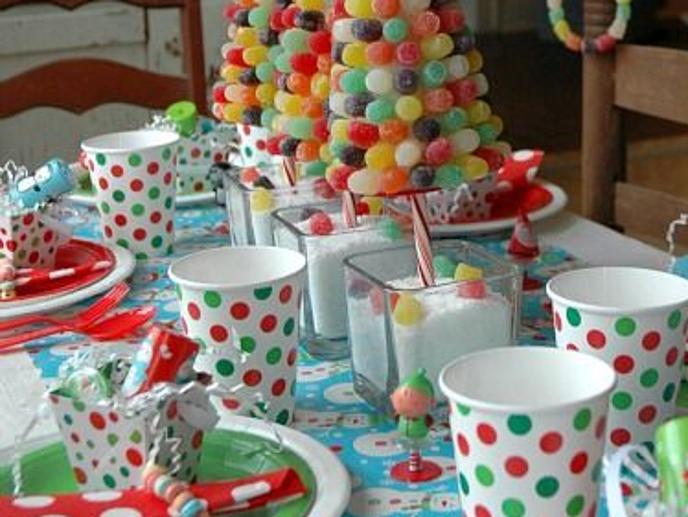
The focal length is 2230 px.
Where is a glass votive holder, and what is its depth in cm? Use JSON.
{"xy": [425, 313], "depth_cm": 119.3}
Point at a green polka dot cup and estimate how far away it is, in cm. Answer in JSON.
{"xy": [527, 459], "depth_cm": 100.9}
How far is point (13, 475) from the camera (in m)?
1.126
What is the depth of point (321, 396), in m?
1.252
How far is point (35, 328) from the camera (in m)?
1.377
